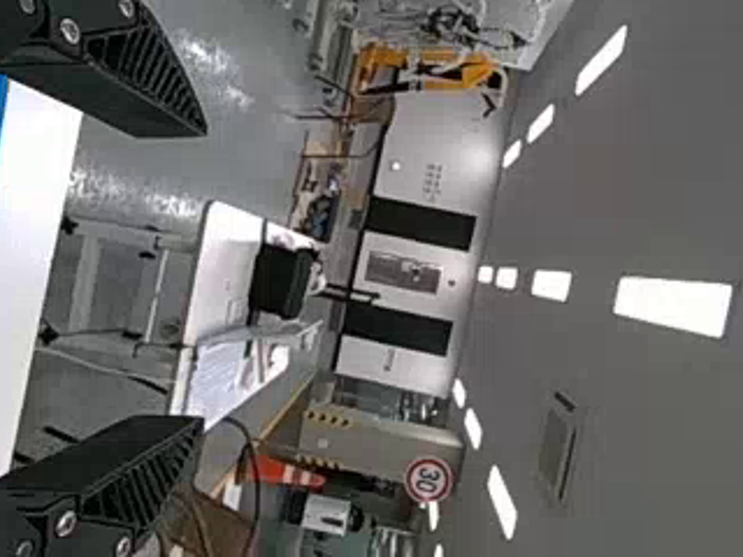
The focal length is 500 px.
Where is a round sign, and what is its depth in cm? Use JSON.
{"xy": [430, 472], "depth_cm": 509.0}
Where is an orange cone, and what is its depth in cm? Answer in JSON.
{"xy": [279, 474], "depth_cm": 478.6}
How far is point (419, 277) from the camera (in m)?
8.558
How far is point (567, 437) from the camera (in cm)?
390.7
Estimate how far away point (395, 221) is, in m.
8.507
